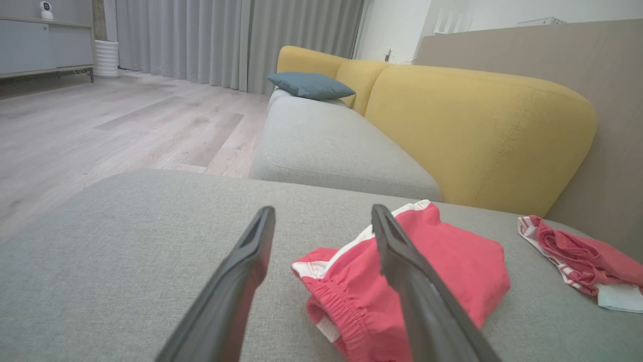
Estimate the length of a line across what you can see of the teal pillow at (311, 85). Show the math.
Actual size ~ 64.7 cm
Edges: (267, 77), (354, 93)
Size in the image = sqrt((354 - 267)**2 + (93 - 77)**2) = 88 px
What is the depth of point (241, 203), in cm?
36.7
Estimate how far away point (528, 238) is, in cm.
43.0
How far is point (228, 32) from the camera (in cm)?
309.7
